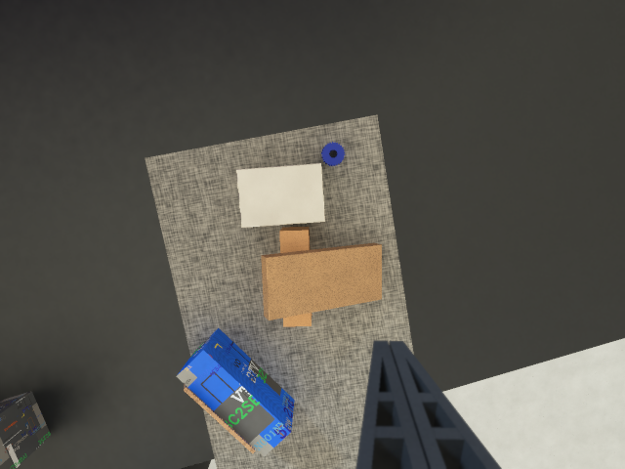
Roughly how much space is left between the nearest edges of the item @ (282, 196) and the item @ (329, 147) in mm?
Roughly 4 mm.

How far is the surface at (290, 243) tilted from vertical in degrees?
Roughly 90°.

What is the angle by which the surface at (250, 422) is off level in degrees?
Roughly 0°.

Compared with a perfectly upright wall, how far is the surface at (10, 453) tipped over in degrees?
Roughly 0°.

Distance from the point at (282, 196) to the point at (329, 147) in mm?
Roughly 76 mm.

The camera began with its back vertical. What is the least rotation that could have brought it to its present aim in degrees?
Roughly 83°.

